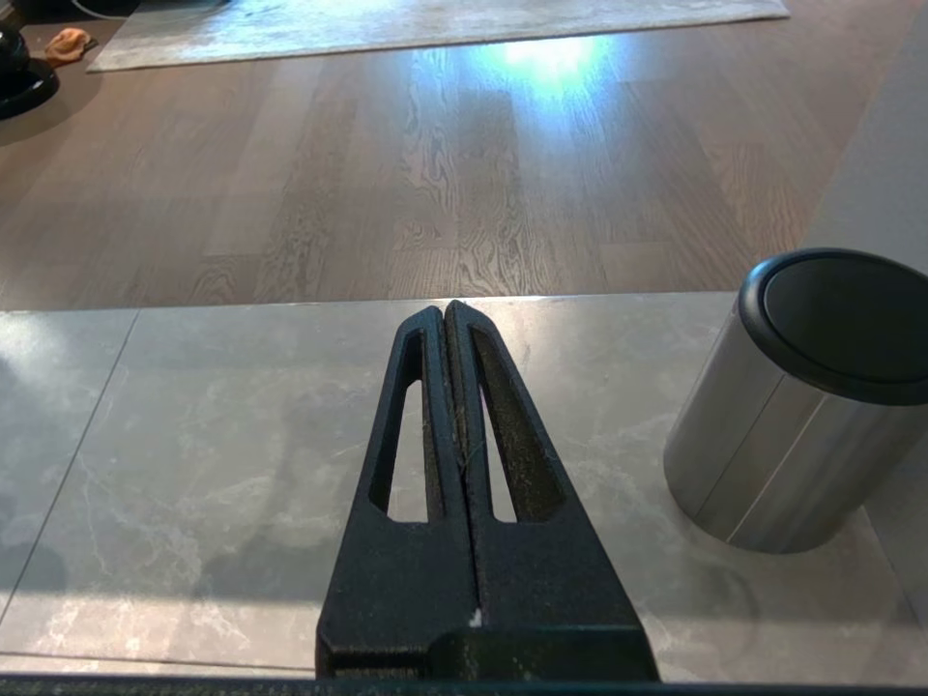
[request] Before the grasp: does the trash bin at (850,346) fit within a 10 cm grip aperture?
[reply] Nope.
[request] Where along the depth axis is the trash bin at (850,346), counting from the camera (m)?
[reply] 0.539
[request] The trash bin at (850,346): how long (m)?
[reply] 0.337
